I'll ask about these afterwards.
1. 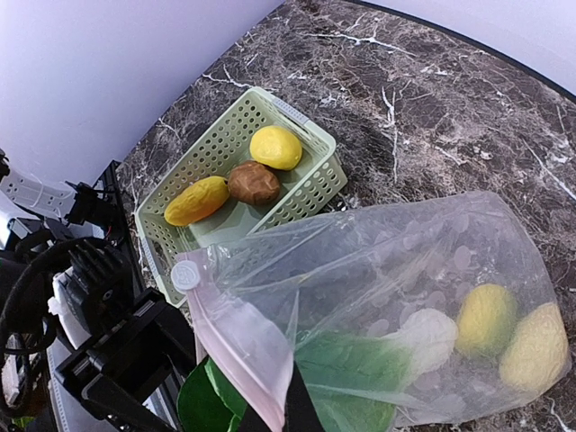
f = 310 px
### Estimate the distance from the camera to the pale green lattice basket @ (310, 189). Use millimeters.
About 366 millimeters from the camera.

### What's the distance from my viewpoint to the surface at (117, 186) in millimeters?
Estimated at 725 millimeters.

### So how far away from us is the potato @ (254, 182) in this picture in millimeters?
Approximately 413 millimeters.

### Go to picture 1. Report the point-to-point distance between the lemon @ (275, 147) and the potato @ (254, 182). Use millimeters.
My estimate is 60 millimeters.

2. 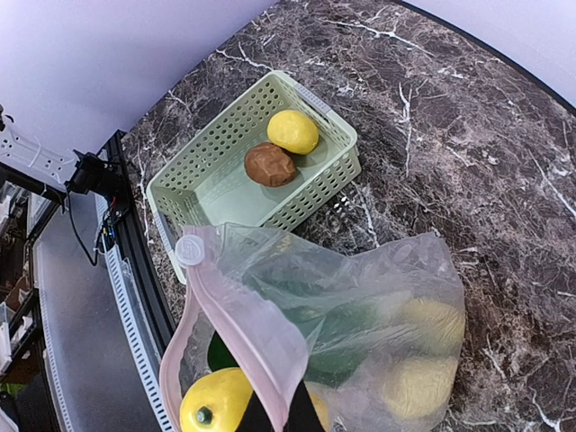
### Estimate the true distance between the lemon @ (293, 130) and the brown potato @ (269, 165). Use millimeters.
Around 63 millimeters, point to point.

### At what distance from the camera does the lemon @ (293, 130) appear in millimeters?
About 432 millimeters from the camera.

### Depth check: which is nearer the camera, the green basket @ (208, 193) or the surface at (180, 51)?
The green basket @ (208, 193) is closer to the camera.

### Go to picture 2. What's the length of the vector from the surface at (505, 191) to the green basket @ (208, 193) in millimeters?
Roughly 463 millimeters.

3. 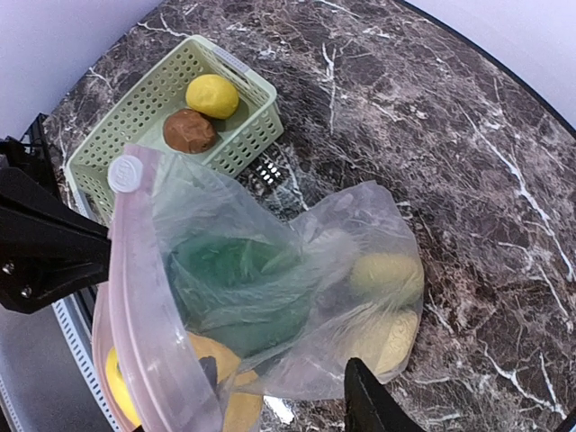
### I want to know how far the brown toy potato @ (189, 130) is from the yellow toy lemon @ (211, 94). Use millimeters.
Best guess: 62 millimeters.

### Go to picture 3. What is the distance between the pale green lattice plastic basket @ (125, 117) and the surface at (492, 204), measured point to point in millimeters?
They're about 534 millimeters apart.

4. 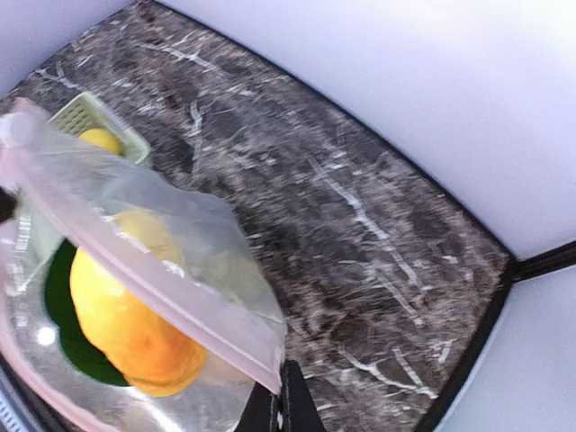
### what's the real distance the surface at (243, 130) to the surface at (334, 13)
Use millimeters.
I'd say 253 millimeters.

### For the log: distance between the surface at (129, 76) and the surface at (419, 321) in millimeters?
Around 712 millimeters.

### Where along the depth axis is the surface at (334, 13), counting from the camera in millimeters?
Somewhere near 423 millimeters.

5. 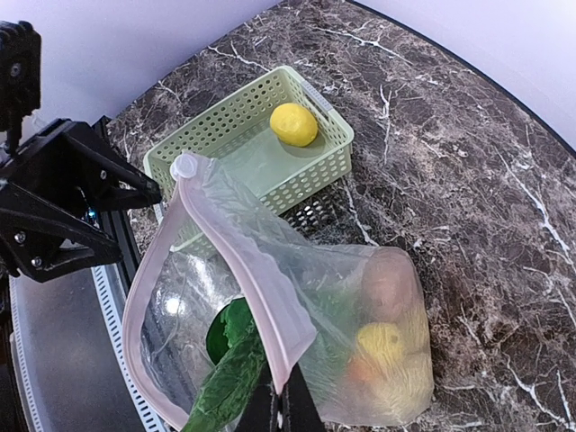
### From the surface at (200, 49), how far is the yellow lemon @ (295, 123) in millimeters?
Looks like 491 millimeters.

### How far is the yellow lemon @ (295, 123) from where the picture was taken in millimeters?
457 millimeters from the camera.

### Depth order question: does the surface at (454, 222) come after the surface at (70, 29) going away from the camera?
no

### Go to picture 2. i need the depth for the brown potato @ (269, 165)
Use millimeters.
The brown potato @ (269, 165) sits about 422 millimeters away.

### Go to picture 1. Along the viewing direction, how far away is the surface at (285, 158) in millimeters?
Maybe 425 millimeters.

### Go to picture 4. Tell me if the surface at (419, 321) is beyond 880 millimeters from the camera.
no

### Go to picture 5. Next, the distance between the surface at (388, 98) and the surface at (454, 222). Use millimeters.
They're about 246 millimeters apart.

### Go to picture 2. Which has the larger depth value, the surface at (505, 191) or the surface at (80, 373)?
The surface at (80, 373) is more distant.

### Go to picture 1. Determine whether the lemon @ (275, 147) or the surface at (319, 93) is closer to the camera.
The lemon @ (275, 147) is in front.

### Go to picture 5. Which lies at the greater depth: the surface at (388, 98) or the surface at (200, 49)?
My answer is the surface at (200, 49).

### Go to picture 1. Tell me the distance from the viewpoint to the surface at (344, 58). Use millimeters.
Approximately 500 millimeters.

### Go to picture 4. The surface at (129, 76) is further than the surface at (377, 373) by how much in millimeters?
Looks like 155 millimeters.

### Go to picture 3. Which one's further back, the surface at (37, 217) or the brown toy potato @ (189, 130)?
The brown toy potato @ (189, 130) is more distant.

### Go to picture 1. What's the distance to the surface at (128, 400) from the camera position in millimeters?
Estimated at 143 millimeters.

